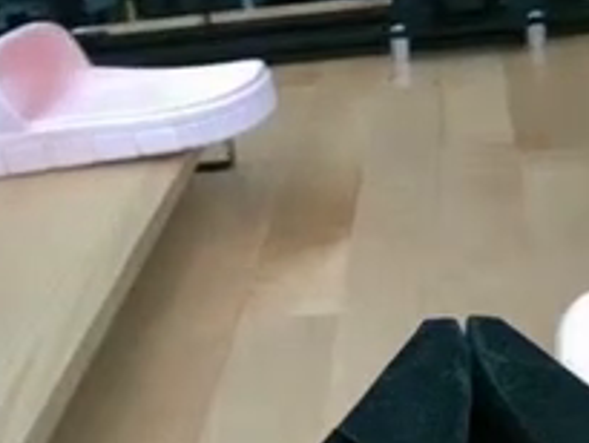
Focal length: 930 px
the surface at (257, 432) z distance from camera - 38.1 centimetres
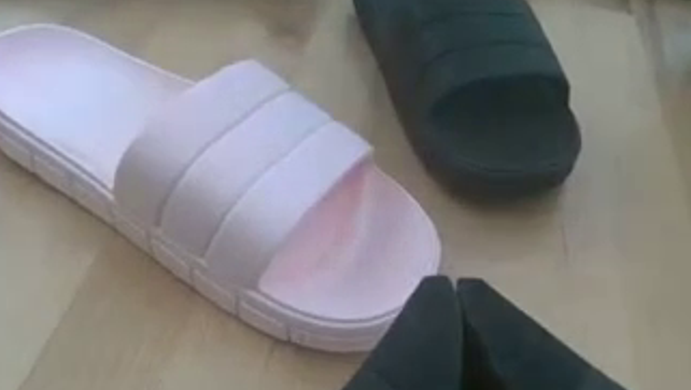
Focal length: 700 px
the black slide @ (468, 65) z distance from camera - 35.8 centimetres
